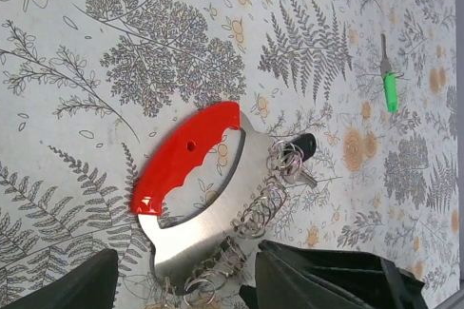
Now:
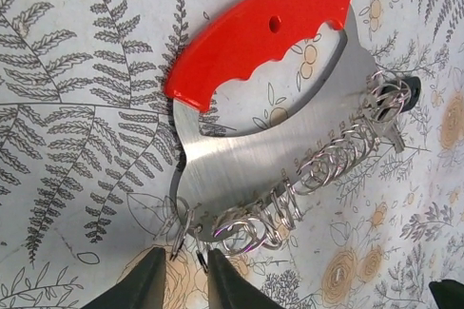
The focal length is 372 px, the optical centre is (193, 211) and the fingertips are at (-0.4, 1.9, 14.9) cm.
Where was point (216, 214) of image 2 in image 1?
[185, 276]
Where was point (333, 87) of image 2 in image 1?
[245, 166]
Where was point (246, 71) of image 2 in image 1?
[181, 180]
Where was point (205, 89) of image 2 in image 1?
[157, 201]
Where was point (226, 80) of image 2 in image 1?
[169, 190]
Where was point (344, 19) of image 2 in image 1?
[239, 122]
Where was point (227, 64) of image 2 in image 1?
[167, 181]
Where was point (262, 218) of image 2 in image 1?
[218, 268]
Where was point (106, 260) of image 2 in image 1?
out of view
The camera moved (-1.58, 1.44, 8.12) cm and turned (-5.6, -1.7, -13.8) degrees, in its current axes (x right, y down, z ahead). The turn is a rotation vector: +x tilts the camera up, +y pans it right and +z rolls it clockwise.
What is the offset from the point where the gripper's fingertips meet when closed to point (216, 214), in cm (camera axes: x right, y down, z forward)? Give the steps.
In image 1: (185, 276)
Lens distortion: small
Without the rotation = (185, 276) rotated by (5.6, 1.7, 13.8) degrees = (185, 237)
Parallax in x = 185 - 216 = -31 px
Pixels from centre = 185 - 193 = -8 px
Depth = (focal length * move right - pixels from centre * move ahead) / parallax = (372 * (-1.58) - (-8) * 8.12) / (-31) = (-587.76 - (-64.96)) / (-31) = -522.8 / (-31) = 16.9 cm
Right of the camera = (x - centre x) * depth / focal length = (216 - 193) * 16.9 / 372 = 1.0 cm
Down from the camera = (y - centre y) * depth / focal length = (214 - 211) * 16.9 / 372 = 0.1 cm
Offset = (right, down, depth) - fingertips = (1.0, 0.1, 16.9) - (-0.4, 1.9, 14.9) = (1.4, -1.8, 2.0) cm
Between the fingers? no
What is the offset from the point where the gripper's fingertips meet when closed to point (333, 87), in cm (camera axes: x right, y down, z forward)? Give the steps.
In image 1: (245, 166)
Lens distortion: small
Without the rotation = (245, 166) rotated by (5.6, 1.7, 13.8) degrees = (271, 144)
Parallax in x = 271 - 333 = -62 px
Pixels from centre = 271 - 193 = 78 px
Depth = (focal length * move right - pixels from centre * move ahead) / parallax = (372 * (-1.58) - 78 * 8.12) / (-62) = (-587.76 - 633.36) / (-62) = -1221.12 / (-62) = 19.7 cm
Right of the camera = (x - centre x) * depth / focal length = (333 - 193) * 19.7 / 372 = 7.4 cm
Down from the camera = (y - centre y) * depth / focal length = (87 - 211) * 19.7 / 372 = -6.6 cm
Offset = (right, down, depth) - fingertips = (7.4, -6.6, 19.7) - (-0.4, 1.9, 14.9) = (7.8, -8.5, 4.8) cm
Between the fingers? no
